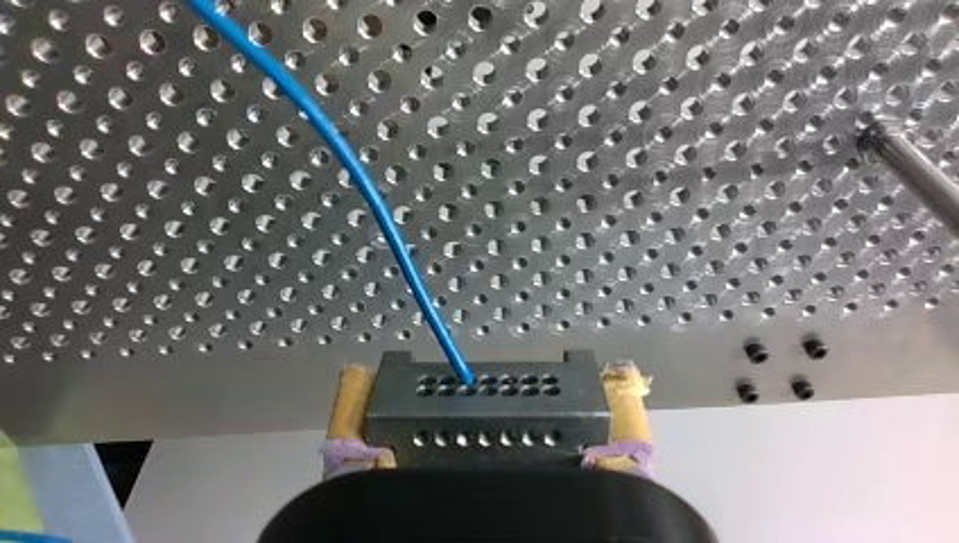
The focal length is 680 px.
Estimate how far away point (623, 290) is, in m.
0.322
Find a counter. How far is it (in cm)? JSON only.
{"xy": [632, 170], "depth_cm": 28.2}
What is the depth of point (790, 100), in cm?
26.5
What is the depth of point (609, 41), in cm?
24.9
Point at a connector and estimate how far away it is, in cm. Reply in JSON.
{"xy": [480, 408], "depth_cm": 10.9}
